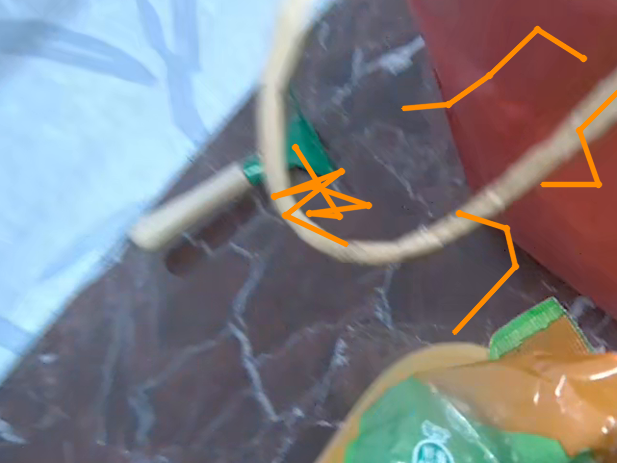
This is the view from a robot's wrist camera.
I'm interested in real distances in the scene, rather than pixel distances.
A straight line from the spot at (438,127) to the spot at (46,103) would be 10.7 inches long.
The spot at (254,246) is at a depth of 19.5 inches.
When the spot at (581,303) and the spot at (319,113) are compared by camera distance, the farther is the spot at (319,113).
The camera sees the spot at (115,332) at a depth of 20.2 inches.
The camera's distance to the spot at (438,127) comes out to 18.6 inches.
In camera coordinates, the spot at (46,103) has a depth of 21.2 inches.
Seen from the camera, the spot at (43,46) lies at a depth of 20.7 inches.
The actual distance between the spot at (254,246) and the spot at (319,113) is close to 4.5 inches.
